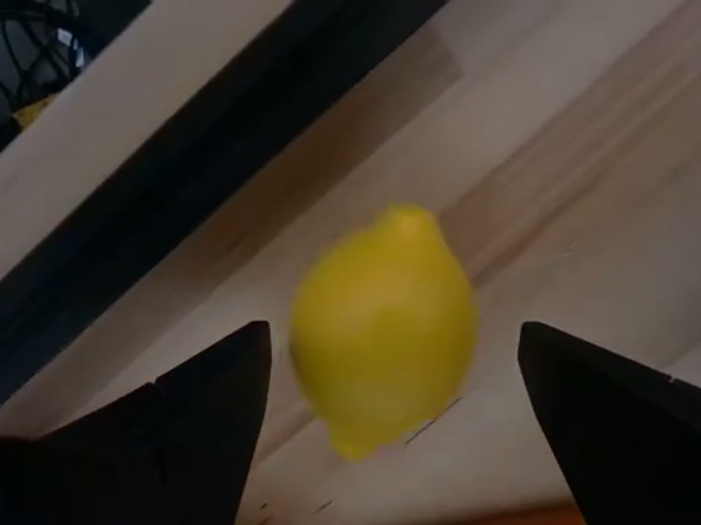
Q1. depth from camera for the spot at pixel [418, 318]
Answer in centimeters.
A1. 11 cm from the camera.

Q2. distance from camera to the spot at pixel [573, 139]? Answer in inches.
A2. About 5 in.

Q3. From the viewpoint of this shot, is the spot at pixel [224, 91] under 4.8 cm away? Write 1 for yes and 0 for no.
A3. 0

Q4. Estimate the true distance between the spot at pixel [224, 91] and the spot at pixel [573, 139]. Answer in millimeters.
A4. They're about 90 mm apart.

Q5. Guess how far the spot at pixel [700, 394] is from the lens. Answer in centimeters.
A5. Around 7 cm.

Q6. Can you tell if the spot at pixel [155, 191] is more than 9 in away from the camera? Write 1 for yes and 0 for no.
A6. 0

